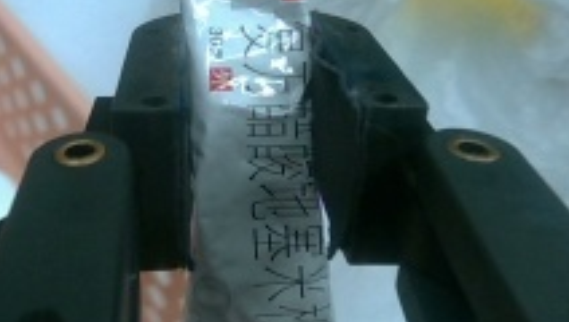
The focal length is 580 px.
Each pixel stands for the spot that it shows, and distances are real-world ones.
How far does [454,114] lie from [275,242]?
25.0 centimetres

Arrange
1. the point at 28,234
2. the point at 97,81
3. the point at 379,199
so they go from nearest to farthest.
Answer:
the point at 28,234 → the point at 379,199 → the point at 97,81

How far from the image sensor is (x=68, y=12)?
0.321 m

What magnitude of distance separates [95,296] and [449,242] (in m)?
0.040

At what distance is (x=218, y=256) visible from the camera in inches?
3.74

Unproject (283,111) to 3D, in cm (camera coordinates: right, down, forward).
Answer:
(0.0, -0.8, 9.7)

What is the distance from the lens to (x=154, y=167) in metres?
0.082

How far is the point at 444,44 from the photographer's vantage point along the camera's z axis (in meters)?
0.360

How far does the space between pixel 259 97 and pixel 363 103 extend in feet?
0.071

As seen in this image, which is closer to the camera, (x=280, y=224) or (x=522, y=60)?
(x=280, y=224)

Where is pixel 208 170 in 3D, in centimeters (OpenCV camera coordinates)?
(-1.3, 0.1, 9.7)

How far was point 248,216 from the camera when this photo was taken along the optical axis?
96 mm

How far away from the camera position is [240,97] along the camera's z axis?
3.78 inches

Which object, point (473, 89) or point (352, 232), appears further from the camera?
point (473, 89)

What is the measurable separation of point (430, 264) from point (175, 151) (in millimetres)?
37

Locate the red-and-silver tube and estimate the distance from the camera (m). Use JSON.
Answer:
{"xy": [250, 89], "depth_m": 0.096}

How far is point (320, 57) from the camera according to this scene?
3.66 inches

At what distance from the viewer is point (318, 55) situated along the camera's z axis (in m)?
0.093
